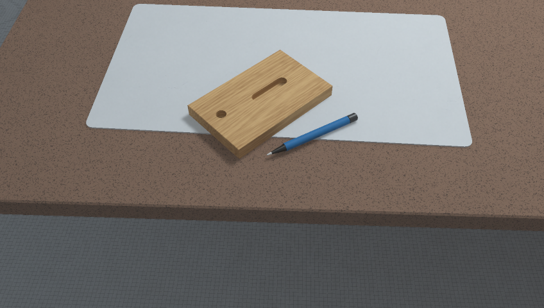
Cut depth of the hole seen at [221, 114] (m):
0.009
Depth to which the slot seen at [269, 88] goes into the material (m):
0.009
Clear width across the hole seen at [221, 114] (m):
0.013
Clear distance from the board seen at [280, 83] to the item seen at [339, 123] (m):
0.019
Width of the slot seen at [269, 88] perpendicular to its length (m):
0.013
